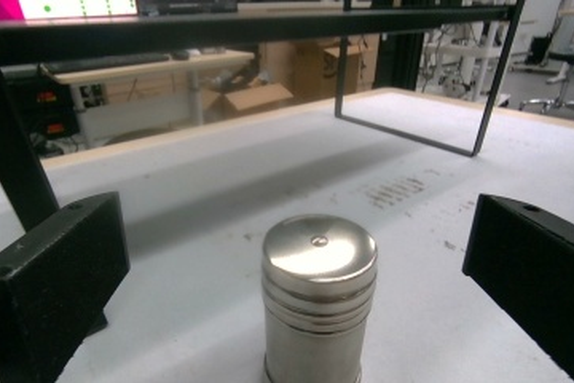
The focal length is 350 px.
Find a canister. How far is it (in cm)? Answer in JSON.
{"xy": [319, 249], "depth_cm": 12.0}
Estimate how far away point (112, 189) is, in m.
0.335
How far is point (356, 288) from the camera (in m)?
0.111
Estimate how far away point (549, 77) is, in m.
3.862
